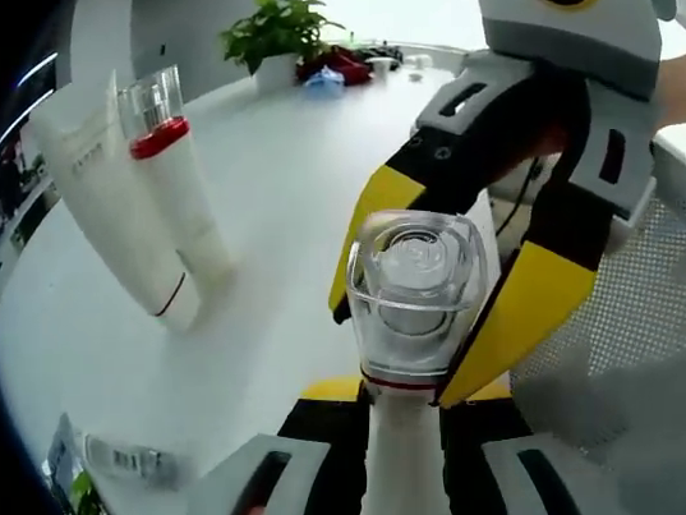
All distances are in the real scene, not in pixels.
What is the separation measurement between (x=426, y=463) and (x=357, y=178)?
0.286 meters

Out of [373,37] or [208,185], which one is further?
[373,37]

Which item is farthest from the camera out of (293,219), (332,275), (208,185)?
(208,185)

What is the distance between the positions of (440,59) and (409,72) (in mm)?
857

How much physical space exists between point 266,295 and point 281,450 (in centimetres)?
14.5

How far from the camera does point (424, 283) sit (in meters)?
0.061

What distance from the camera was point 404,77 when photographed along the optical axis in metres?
0.912

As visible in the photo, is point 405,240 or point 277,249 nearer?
point 405,240

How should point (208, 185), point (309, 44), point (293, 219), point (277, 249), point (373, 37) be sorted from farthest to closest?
point (373, 37) → point (309, 44) → point (208, 185) → point (293, 219) → point (277, 249)

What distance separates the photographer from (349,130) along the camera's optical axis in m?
0.424

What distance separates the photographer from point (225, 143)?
435 millimetres

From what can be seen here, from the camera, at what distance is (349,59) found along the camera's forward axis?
0.747 meters

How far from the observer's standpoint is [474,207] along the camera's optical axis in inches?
10.21

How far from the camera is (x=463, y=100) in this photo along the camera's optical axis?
84mm

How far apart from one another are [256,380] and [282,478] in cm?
11.3

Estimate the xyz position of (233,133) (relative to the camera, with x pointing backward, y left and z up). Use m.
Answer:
(-0.475, 0.233, 0.244)

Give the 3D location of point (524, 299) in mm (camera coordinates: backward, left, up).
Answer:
(-50, -40, -10)

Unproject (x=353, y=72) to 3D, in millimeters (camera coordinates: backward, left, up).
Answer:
(-706, -4, 578)

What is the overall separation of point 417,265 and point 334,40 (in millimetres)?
1594

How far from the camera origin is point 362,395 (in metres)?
0.092

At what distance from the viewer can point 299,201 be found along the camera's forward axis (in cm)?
28.1

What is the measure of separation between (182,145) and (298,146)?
0.273 metres

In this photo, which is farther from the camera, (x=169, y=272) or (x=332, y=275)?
(x=332, y=275)
